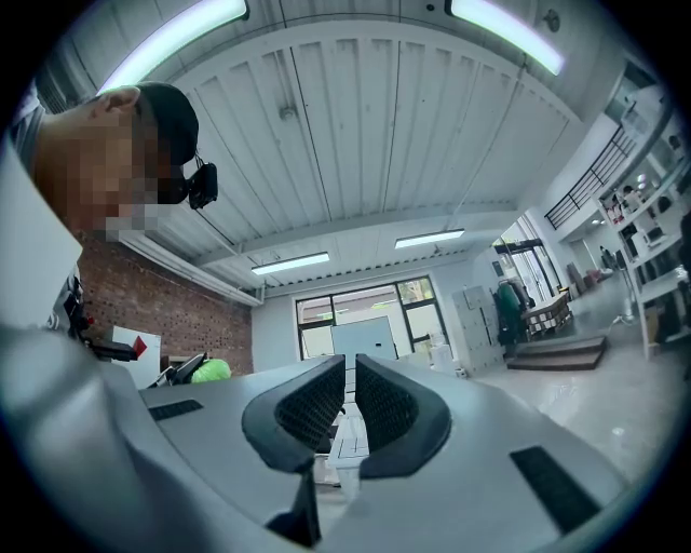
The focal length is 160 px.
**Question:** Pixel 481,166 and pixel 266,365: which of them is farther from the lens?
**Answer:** pixel 266,365

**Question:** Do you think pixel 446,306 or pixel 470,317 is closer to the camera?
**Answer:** pixel 470,317

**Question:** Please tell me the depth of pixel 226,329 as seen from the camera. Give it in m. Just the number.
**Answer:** 2.74

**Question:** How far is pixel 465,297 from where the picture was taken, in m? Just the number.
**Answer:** 3.04

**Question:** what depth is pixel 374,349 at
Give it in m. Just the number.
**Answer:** 2.96

